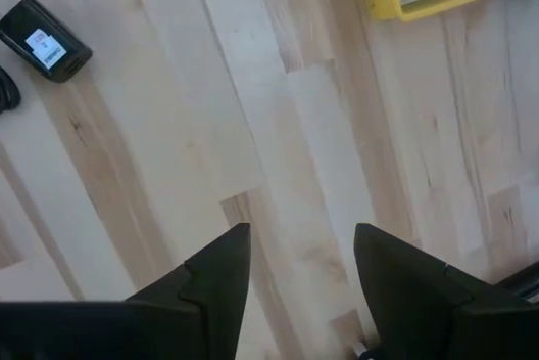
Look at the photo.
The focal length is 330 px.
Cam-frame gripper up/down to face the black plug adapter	up
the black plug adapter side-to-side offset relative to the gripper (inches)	left by 6
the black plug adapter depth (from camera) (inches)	8
